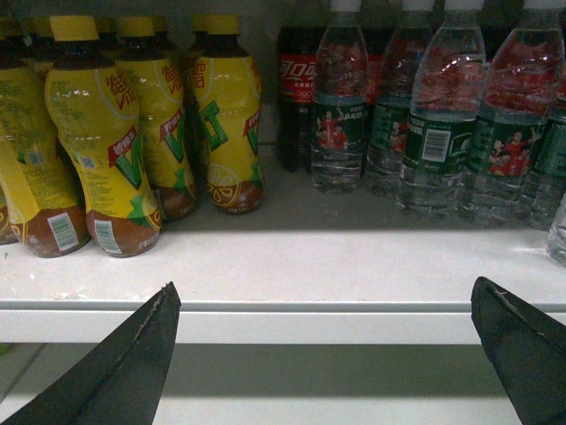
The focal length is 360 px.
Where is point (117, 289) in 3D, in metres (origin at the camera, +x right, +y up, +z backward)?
(-0.153, -0.059, -0.306)

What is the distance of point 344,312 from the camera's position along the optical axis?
0.958 feet

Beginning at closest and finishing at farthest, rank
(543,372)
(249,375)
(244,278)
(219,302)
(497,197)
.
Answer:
(543,372) < (219,302) < (244,278) < (497,197) < (249,375)

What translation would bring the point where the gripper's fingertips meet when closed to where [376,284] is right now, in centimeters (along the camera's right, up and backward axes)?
(6.5, -3.3, -21.4)

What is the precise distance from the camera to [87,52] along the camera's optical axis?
0.266 meters

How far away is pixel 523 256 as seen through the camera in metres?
0.351

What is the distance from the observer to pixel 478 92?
0.336m

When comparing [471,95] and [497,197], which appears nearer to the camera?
[471,95]

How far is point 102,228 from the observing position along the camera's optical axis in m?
0.318

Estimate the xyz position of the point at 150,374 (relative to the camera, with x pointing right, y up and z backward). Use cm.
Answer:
(-3.3, -3.5, -8.1)

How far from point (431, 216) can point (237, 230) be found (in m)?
0.218

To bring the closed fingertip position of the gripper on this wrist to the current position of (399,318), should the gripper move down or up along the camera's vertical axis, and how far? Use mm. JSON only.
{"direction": "down", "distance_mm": 57}

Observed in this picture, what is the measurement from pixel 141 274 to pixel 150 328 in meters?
0.267

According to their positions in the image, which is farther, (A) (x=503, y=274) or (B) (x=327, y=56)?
(B) (x=327, y=56)

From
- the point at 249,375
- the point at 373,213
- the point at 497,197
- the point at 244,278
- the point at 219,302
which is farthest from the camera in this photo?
the point at 249,375

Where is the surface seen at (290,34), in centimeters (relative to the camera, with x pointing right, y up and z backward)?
(-0.4, 23.4, -43.8)

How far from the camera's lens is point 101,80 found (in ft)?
0.871

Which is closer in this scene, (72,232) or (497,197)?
(72,232)

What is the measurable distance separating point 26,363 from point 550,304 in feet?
2.144

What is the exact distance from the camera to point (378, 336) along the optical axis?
29.5 cm

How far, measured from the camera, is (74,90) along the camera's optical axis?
25.9 centimetres

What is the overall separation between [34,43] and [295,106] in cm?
29.1

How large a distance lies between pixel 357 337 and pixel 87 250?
27.5 cm

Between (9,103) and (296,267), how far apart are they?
0.267m

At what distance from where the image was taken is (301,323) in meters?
0.291

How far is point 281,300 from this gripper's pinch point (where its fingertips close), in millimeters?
202

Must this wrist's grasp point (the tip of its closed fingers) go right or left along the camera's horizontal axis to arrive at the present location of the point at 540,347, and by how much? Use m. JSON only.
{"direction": "right", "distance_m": 0.045}
